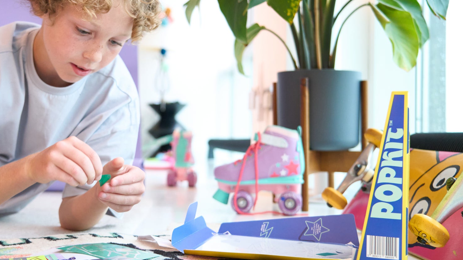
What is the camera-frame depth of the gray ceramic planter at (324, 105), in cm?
117.3
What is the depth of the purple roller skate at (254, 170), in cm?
114.1
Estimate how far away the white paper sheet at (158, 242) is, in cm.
70.8
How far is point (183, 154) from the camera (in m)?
1.86
